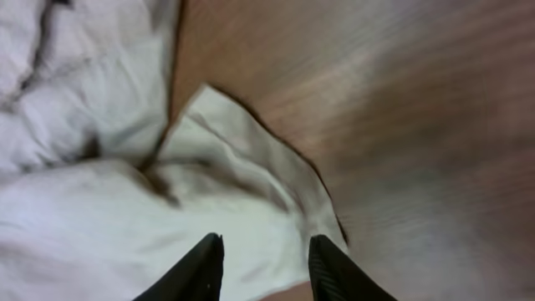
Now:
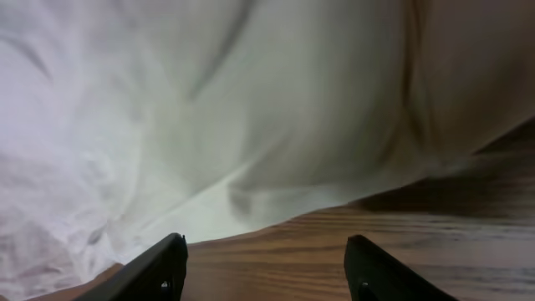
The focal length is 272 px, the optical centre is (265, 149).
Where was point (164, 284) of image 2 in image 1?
on the gripper
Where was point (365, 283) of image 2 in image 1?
on the gripper
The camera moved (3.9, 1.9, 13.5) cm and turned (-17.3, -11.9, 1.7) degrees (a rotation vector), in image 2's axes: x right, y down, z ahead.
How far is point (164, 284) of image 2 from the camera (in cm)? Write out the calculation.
Match in image 1: it moves with the camera, so can't triangulate
Depth by eye ≈ 7.8 cm
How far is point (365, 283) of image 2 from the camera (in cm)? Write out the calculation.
Match in image 1: it moves with the camera, so can't triangulate
Depth by eye ≈ 7.9 cm
